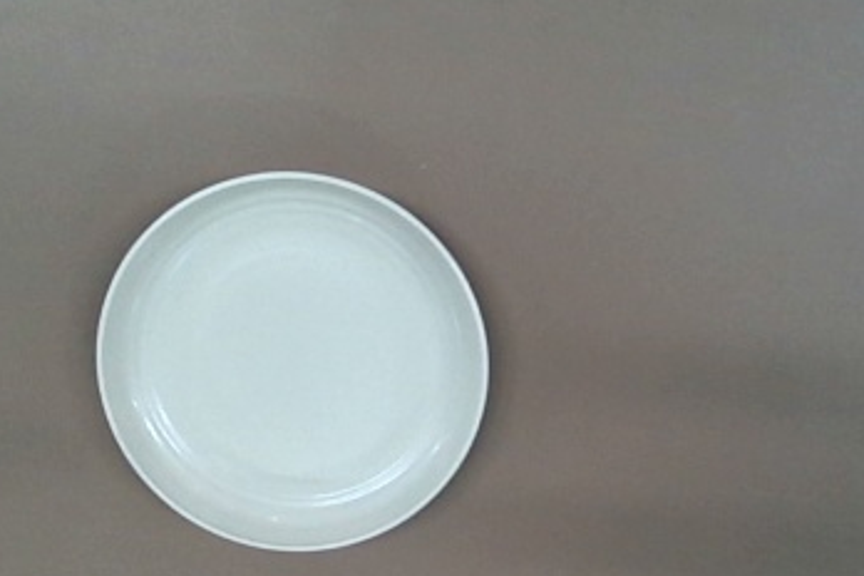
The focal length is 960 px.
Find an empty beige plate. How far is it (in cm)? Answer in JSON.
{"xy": [289, 363], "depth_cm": 50.6}
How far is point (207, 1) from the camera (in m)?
0.46
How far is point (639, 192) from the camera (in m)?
0.48
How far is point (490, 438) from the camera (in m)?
0.52
